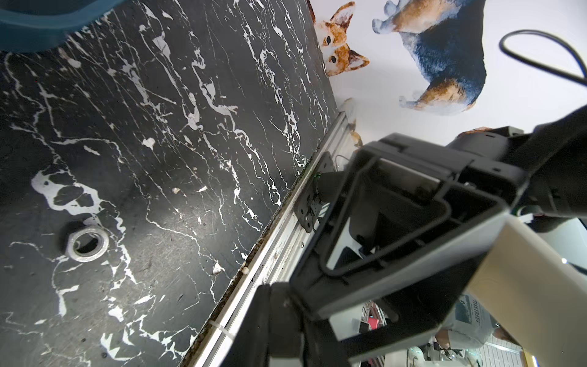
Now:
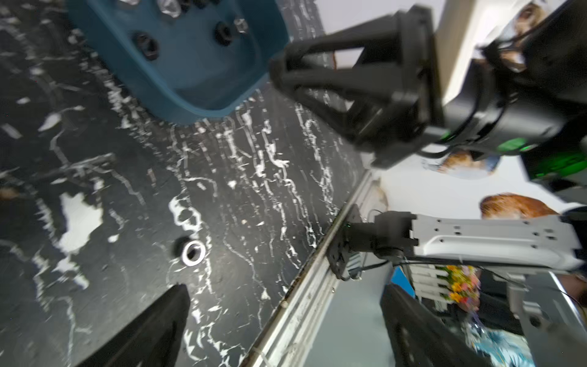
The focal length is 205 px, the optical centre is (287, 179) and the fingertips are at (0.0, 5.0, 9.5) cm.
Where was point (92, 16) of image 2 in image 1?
out of view
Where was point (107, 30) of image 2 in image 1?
out of view
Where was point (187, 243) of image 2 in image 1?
[74, 235]
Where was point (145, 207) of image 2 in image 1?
out of view
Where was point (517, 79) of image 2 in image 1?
out of view
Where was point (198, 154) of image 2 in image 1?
[75, 103]
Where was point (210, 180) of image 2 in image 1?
[108, 140]
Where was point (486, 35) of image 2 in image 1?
out of view
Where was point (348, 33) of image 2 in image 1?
out of view
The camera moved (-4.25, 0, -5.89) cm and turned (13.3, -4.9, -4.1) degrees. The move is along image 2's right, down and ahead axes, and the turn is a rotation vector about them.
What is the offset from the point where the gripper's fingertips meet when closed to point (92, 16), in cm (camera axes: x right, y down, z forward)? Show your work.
In image 1: out of view, so can't triangulate
Estimated depth ≈ 14.2 cm
Right of the camera ≈ -13.5 cm
Down from the camera ≈ -10.6 cm
Offset = (right, down, depth) - fingertips = (-13.5, -10.6, 14.2) - (0.0, 5.0, 9.5) = (-13.5, -15.6, 4.7) cm
Between the fingers? no
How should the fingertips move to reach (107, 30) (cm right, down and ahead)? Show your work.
In image 1: out of view, so can't triangulate
Estimated depth ≈ 14.2 cm
Right of the camera ≈ -12.5 cm
Down from the camera ≈ -9.7 cm
Offset = (right, down, depth) - fingertips = (-12.5, -9.7, 14.2) - (0.0, 5.0, 9.5) = (-12.5, -14.7, 4.7) cm
Between the fingers? no
